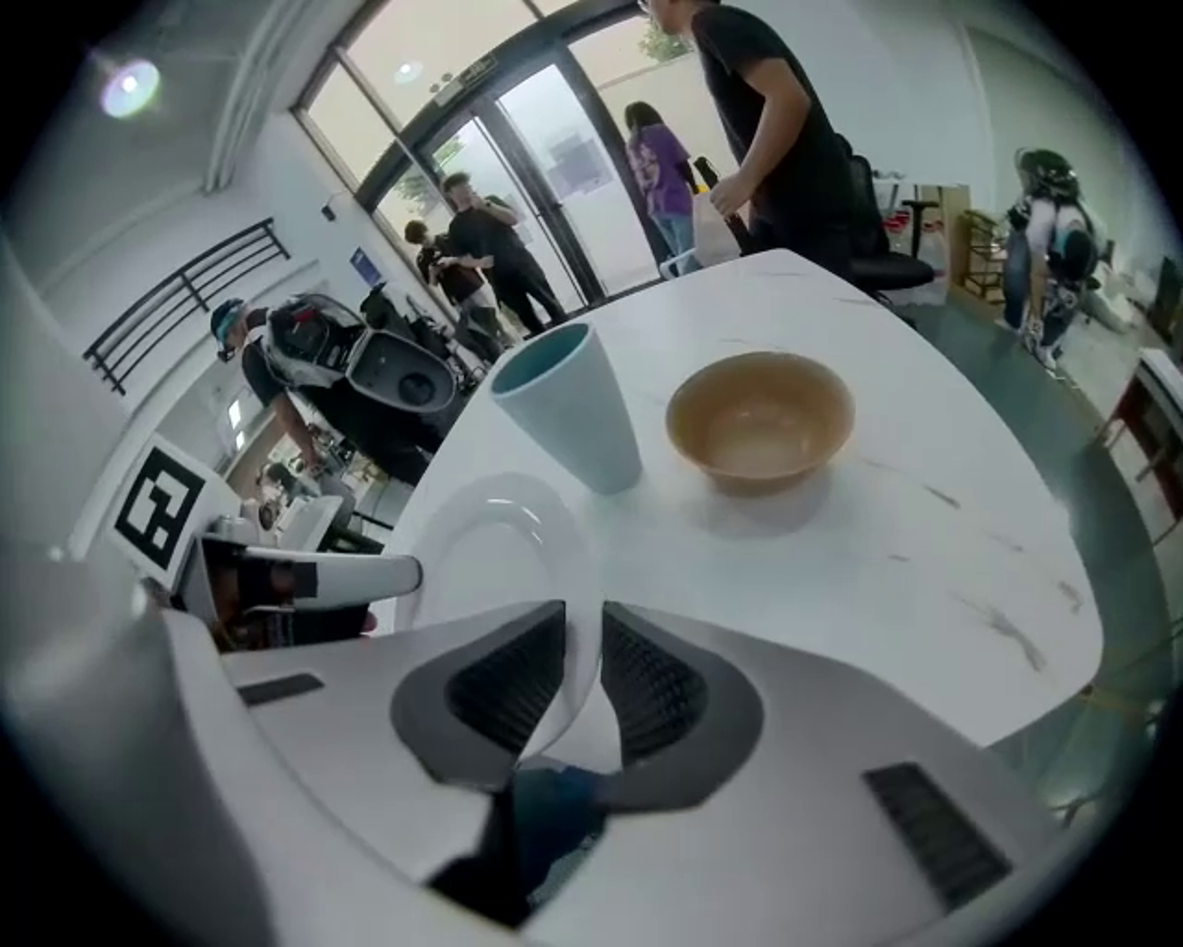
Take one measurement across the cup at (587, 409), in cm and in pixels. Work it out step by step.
True size ≈ 6.5 cm
Endpoints: (528, 435), (622, 395)
Apparent size = √((622 - 528)² + (435 - 395)²) = 102 px
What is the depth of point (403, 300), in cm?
237.8
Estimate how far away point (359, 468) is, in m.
2.86
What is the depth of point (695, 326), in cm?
33.5
